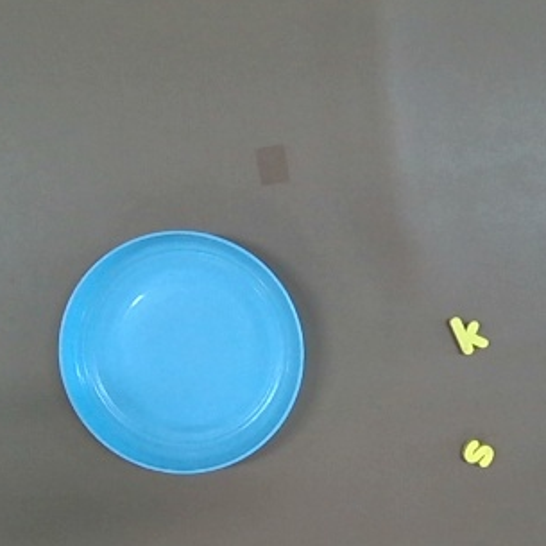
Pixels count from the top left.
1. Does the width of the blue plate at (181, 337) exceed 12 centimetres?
Yes
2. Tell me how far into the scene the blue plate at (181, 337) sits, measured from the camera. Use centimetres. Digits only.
57.5
